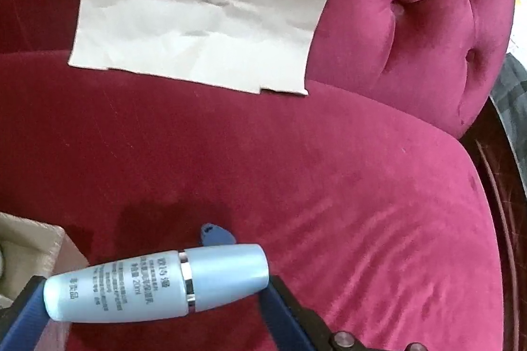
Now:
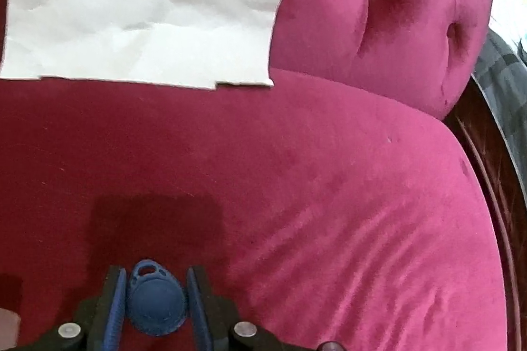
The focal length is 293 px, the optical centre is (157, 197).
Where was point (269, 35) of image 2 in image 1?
[307, 50]
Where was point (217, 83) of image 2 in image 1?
[261, 89]
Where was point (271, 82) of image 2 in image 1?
[306, 92]
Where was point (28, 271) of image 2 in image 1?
[99, 226]
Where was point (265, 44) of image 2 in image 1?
[303, 59]
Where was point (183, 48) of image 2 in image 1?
[234, 56]
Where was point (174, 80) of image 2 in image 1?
[225, 83]
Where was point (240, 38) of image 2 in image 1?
[282, 51]
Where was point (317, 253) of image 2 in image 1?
[334, 233]
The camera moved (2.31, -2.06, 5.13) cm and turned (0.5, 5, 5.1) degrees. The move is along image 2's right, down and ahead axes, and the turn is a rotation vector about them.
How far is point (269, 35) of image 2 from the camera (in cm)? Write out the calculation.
Match in image 1: (307, 50)
Lens distortion: too large to triangulate
Estimated depth ≈ 28.2 cm
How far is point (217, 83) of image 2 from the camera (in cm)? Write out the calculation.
Match in image 1: (261, 89)
Lens distortion: too large to triangulate
Estimated depth ≈ 28.2 cm
